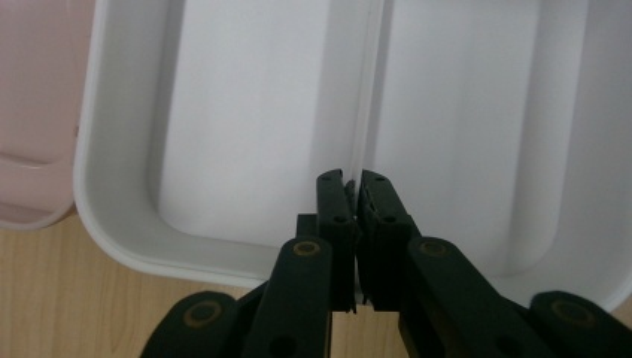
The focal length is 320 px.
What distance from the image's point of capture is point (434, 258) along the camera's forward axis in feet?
0.225

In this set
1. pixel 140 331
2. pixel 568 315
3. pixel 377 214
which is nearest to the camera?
pixel 568 315

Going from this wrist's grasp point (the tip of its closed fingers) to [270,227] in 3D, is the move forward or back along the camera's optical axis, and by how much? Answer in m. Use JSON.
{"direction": "forward", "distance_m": 0.061}

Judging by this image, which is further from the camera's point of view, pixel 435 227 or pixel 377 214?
pixel 435 227

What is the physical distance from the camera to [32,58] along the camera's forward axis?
0.207m

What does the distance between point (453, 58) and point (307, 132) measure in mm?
93

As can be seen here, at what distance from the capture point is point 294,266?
67 mm

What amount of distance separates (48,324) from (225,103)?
0.219m

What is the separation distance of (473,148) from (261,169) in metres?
0.116

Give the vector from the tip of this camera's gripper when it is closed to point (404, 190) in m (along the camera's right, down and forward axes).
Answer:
(0.037, -0.002, 0.057)

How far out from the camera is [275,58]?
186mm

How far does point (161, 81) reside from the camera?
0.610 feet

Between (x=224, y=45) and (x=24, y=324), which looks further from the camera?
(x=24, y=324)

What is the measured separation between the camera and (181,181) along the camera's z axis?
6.99 inches

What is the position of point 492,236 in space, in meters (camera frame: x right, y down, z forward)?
(0.092, 0.030, 0.168)

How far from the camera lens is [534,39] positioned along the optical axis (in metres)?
0.183

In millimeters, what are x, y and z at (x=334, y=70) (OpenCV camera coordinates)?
(10, -62, 184)

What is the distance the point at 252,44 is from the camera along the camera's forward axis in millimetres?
187

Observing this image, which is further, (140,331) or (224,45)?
(140,331)

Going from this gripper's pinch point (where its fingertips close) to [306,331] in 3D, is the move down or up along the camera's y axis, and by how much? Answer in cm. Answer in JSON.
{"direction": "down", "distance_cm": 1.7}

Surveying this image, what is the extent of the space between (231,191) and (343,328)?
129 mm

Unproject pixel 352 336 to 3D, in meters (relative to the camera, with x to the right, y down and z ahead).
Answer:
(0.025, 0.111, 0.227)

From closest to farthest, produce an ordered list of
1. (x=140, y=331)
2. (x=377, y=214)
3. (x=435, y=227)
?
(x=377, y=214), (x=435, y=227), (x=140, y=331)

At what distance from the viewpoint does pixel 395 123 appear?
181 mm

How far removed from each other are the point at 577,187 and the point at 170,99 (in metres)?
0.225

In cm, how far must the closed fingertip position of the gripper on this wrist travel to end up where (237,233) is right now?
8.5

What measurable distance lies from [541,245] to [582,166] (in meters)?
0.045
